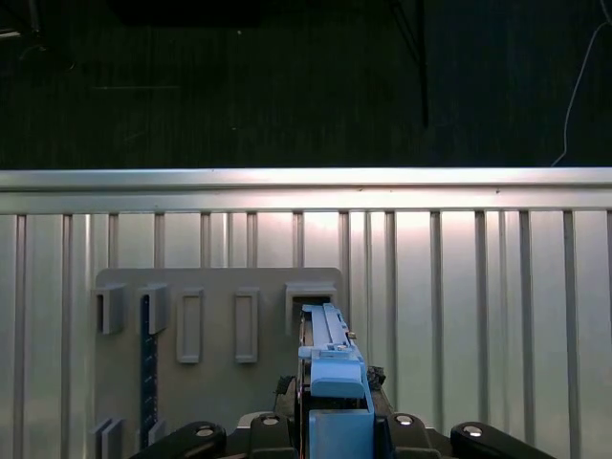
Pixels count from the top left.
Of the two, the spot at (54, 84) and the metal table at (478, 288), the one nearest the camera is the metal table at (478, 288).
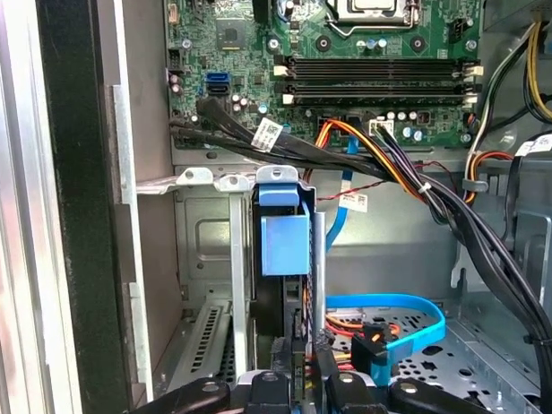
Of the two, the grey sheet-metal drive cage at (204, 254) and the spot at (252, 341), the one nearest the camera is the spot at (252, 341).
